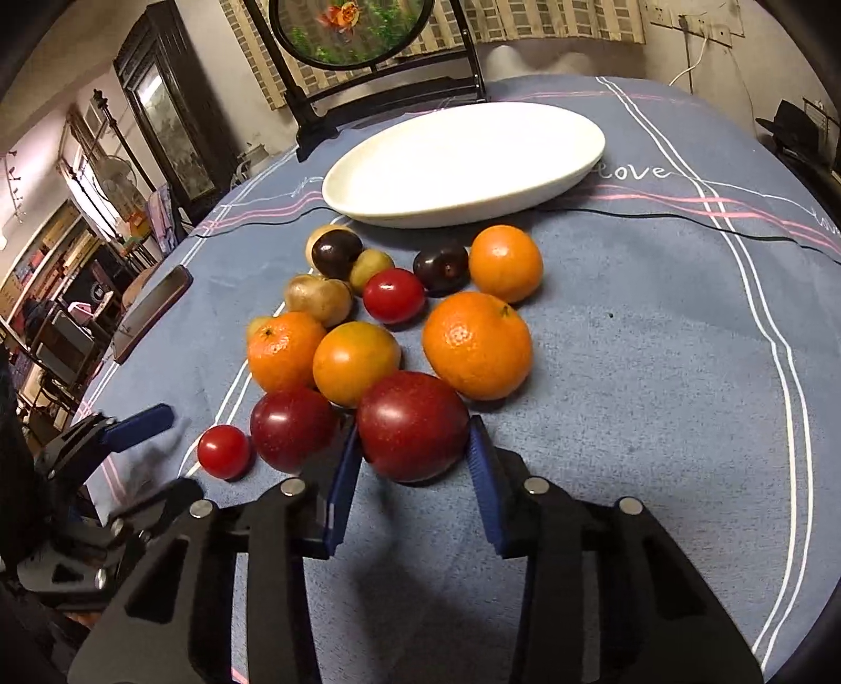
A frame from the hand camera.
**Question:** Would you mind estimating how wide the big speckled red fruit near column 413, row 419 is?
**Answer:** 1.5 inches

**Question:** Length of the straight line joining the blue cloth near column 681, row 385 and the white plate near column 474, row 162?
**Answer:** 9.8 inches

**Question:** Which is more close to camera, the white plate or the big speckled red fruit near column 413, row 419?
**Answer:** The big speckled red fruit

